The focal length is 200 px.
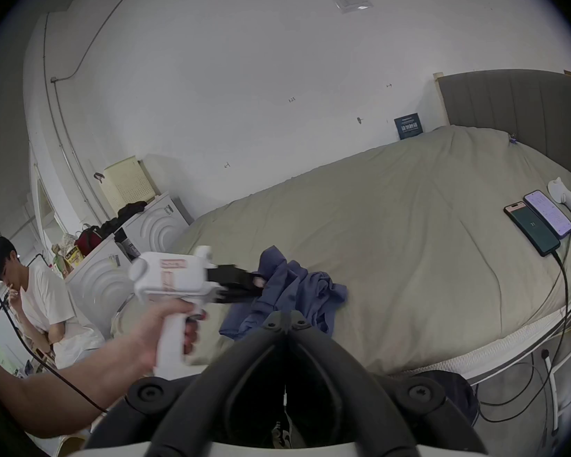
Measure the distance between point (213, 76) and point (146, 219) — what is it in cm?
113.4

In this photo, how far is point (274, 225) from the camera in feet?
2.39

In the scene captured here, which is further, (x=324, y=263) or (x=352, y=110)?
(x=352, y=110)

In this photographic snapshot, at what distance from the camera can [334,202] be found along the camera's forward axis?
65.8cm

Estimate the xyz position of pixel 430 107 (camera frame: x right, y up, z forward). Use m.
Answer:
(0.921, 0.773, 0.870)

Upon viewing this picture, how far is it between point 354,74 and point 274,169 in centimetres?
83.7

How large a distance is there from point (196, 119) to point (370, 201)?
134.7 cm

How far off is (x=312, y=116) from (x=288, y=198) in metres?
0.61

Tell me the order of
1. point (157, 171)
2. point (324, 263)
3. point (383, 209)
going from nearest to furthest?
point (324, 263) < point (383, 209) < point (157, 171)

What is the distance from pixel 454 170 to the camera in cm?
45.3

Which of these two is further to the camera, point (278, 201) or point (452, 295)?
point (278, 201)

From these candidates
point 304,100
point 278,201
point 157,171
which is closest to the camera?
point 278,201

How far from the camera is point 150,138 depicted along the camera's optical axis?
135.7cm

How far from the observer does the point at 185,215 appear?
5.706 feet

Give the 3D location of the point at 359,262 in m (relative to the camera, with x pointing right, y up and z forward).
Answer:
(0.153, -0.071, 0.388)

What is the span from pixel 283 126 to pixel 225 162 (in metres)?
0.51

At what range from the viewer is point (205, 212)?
167.0cm

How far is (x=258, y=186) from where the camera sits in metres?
1.43

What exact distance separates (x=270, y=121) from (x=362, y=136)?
0.60 meters

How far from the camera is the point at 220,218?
117.3 cm

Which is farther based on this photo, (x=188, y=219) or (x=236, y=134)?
(x=188, y=219)

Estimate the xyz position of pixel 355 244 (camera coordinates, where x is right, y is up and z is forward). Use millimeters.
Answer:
(162, -36, 439)

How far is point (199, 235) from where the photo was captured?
1086mm
